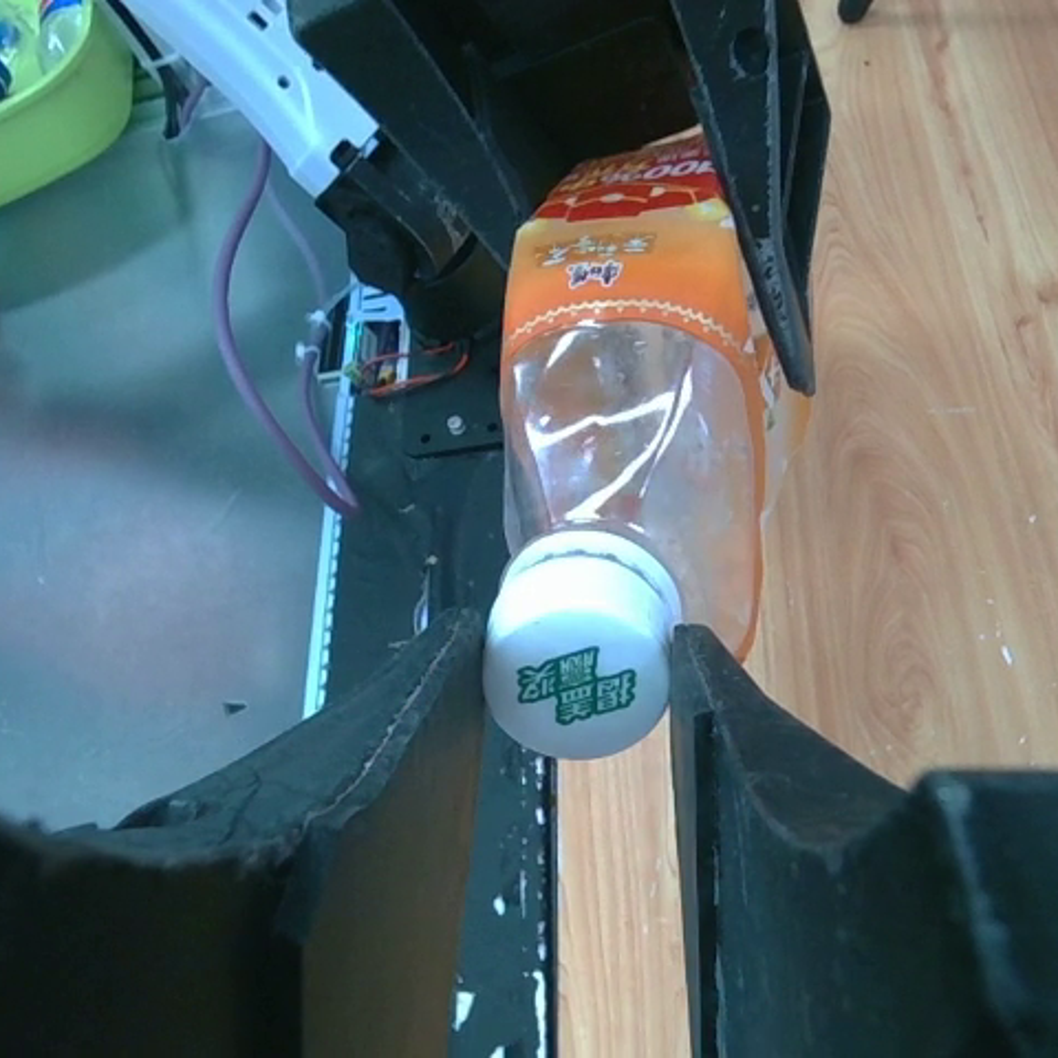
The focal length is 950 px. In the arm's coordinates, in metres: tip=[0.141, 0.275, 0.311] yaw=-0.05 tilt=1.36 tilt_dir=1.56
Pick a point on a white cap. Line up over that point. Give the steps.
White cap: pixel (576, 657)
Where the gripper would land: (576, 638)
Gap right in the image ≈ 0.001 m
Gap up in the image ≈ -0.006 m
Image right, in the arm's axes = (cos(yaw), sin(yaw)) = (cos(-0.05), sin(-0.05)) = (0.999, -0.050)
Image up, in the arm's axes = (-sin(yaw), cos(yaw)) = (0.050, 0.999)
Move = gap right × image right + gap up × image up = 0.001 × (0.999, -0.050) + (-0.006) × (0.050, 0.999) = (0.001, -0.006) m
Target = tip + move = (0.141, 0.275) + (0.001, -0.006) = (0.142, 0.269) m
Length of the move = √(0.001² + (-0.006)²) = 0.006 m
Already lined up (within 0.02 m)? 0.006 < 0.02, so yes
